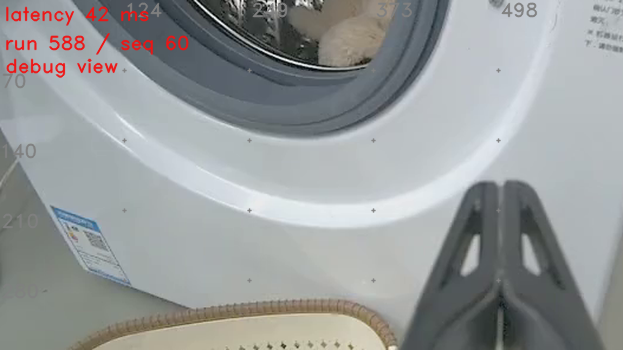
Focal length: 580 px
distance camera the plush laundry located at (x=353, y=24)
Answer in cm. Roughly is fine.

About 50 centimeters from the camera.

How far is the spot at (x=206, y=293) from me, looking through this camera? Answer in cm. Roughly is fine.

Its depth is about 69 centimeters.

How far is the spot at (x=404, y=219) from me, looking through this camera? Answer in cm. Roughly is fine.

Depth: 44 centimeters.

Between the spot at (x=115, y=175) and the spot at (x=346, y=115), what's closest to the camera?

Closer: the spot at (x=346, y=115)

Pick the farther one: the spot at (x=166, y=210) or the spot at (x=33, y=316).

That would be the spot at (x=33, y=316).

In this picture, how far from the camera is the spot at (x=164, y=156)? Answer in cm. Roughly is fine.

That's 58 centimeters.

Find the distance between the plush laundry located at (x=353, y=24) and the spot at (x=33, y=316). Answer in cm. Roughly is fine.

Somewhere around 56 centimeters.

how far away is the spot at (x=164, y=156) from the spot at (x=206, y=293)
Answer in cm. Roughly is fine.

approx 18 centimeters

